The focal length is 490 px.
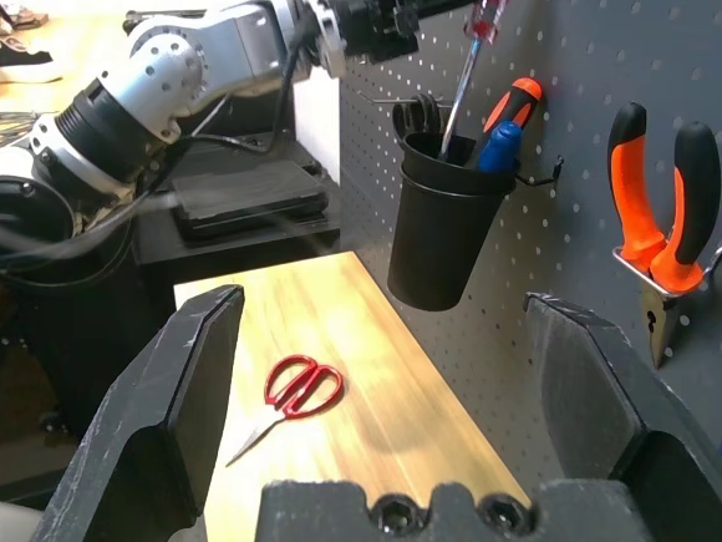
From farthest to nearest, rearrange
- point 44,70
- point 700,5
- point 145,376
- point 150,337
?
point 44,70, point 150,337, point 700,5, point 145,376

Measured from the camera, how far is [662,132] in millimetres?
273

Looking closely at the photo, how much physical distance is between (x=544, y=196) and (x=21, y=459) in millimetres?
1311

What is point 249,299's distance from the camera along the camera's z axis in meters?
0.710

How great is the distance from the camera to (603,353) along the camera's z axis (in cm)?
9.3

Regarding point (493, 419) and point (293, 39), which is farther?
point (493, 419)

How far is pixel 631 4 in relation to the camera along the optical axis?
0.905 ft

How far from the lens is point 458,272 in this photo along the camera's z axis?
36.0cm

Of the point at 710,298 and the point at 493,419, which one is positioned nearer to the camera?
the point at 710,298

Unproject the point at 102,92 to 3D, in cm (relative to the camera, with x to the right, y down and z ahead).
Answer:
(-15.4, -10.7, 28.9)

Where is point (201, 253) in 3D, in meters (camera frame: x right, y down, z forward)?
(-0.326, -0.036, 0.993)

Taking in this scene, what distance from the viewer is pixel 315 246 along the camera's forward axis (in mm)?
1101

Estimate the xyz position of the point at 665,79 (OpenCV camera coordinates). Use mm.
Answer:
(162, -102, 266)

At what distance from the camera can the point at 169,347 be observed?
0.301ft

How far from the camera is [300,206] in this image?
1119 millimetres

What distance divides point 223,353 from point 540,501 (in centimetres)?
7.0

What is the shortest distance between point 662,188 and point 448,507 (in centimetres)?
28.0

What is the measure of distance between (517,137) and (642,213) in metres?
0.085

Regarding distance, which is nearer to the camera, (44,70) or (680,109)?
(680,109)

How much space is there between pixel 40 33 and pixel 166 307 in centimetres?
144.7

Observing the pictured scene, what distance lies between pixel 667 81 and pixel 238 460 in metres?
0.466

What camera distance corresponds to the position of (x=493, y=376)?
48.5 centimetres

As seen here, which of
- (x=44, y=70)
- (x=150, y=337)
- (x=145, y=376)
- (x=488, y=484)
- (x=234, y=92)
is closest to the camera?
(x=145, y=376)
